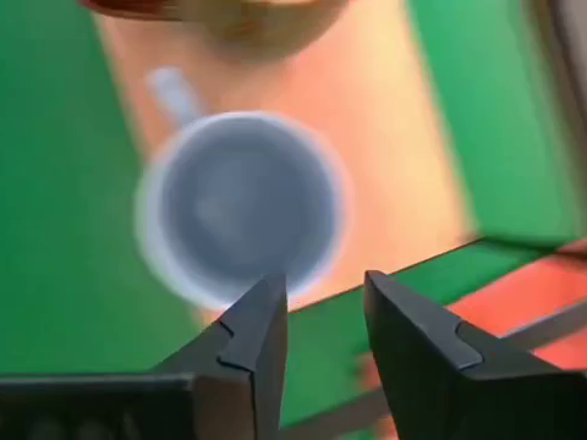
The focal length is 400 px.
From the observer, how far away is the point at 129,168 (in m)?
0.287

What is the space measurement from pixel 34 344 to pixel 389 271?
25.3cm

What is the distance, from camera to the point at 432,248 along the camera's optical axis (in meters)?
0.285

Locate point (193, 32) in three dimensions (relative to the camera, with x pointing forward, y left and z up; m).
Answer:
(0.251, 0.063, 0.118)

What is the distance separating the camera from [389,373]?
8.8 cm

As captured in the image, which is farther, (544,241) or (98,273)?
(544,241)

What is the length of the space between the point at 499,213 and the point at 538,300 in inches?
3.30

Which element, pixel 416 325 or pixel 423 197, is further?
pixel 423 197

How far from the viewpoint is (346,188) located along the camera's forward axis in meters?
0.272

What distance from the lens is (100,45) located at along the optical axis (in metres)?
0.281

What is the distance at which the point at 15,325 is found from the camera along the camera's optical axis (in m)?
0.276

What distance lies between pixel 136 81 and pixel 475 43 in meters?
0.277

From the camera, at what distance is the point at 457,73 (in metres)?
0.336

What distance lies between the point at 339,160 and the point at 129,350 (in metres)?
0.203

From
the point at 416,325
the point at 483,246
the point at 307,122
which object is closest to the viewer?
the point at 416,325

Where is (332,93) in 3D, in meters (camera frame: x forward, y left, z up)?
(0.269, -0.026, 0.085)

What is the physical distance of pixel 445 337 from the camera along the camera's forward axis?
0.068 m
